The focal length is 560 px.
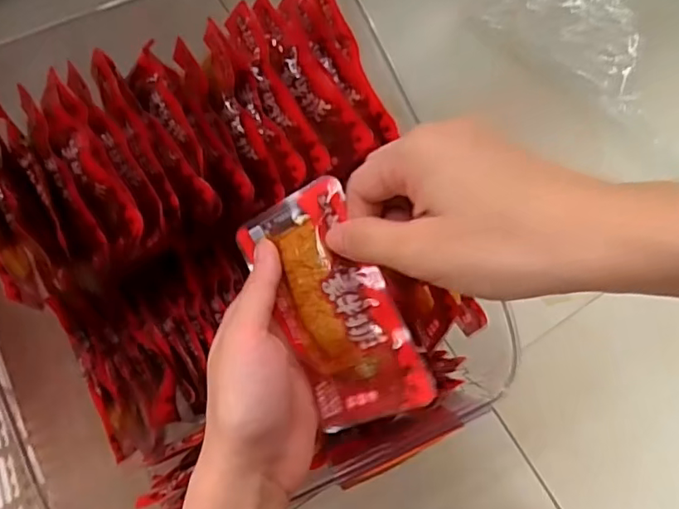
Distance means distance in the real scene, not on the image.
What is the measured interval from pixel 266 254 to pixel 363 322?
58mm

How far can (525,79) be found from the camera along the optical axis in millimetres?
472

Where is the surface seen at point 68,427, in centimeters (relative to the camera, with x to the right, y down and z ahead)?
(-20.2, 12.8, 40.4)

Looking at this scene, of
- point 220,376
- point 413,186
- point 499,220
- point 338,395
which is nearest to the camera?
point 499,220

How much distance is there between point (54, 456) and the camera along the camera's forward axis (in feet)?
1.284

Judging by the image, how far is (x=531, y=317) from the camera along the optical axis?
46.0 cm

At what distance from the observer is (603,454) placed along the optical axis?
0.443 meters

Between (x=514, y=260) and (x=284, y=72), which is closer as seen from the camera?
(x=514, y=260)

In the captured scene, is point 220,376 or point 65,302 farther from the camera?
point 65,302

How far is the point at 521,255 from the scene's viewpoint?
7.84 inches

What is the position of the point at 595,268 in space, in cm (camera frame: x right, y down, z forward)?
(8.5, 0.5, 19.2)

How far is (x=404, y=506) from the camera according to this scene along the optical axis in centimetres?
41.6

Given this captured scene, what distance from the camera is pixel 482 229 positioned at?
20.1cm

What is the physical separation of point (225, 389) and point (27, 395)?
0.733 feet

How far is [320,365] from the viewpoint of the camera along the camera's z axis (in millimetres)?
286

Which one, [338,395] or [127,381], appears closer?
[338,395]

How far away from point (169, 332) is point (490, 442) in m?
0.248

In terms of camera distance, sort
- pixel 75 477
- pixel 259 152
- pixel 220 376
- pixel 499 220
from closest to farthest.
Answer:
pixel 499 220 → pixel 220 376 → pixel 259 152 → pixel 75 477

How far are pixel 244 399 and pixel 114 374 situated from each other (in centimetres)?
14.4

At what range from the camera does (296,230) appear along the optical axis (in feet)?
0.910

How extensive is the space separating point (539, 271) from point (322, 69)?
0.628 feet

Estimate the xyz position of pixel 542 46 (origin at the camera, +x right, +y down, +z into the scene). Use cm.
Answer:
(16.5, -17.0, 46.7)

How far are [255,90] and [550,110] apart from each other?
263 millimetres
